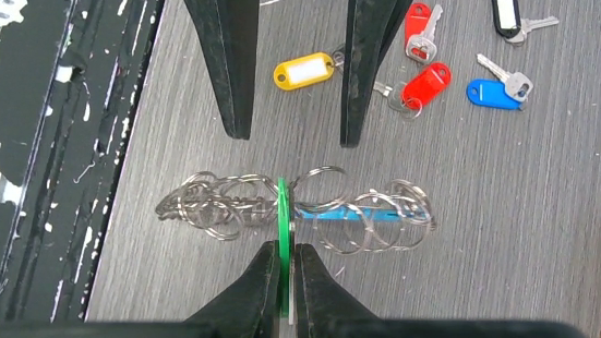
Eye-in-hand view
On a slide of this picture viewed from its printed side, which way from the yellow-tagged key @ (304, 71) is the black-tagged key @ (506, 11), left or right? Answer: right
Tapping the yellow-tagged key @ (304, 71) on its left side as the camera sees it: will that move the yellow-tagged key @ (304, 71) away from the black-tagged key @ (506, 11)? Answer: no
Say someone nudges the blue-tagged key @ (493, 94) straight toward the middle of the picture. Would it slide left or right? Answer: left
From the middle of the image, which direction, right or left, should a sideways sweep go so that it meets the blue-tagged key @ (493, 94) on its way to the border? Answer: right
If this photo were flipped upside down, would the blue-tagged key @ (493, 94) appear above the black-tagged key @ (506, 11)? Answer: yes
